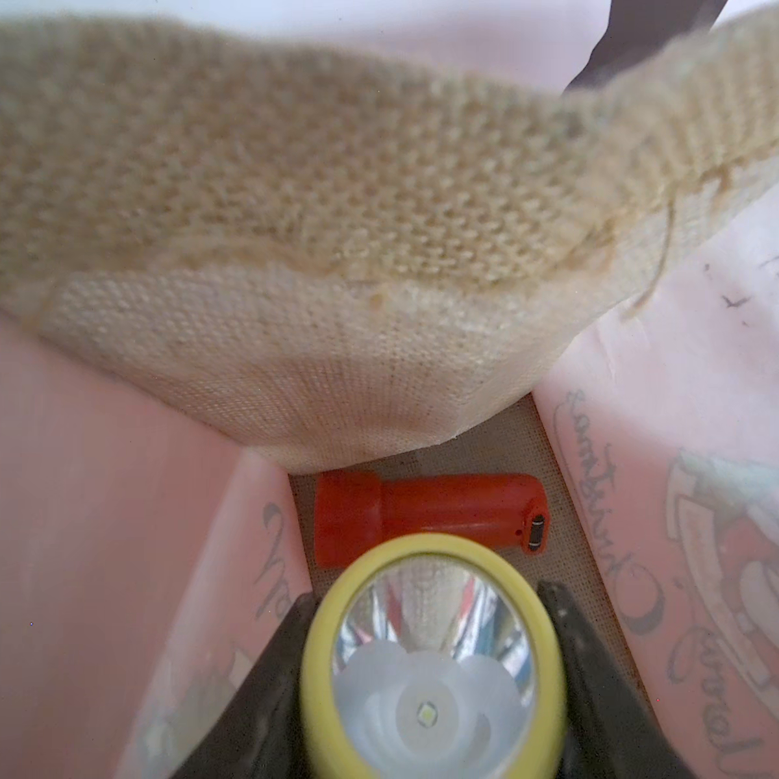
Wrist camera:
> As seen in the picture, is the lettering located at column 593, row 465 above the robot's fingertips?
Yes
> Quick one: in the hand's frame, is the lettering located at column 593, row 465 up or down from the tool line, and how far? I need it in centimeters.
5.8 cm down
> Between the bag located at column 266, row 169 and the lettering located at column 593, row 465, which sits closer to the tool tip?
The bag
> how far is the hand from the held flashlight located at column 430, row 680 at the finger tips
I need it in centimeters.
2.2 cm
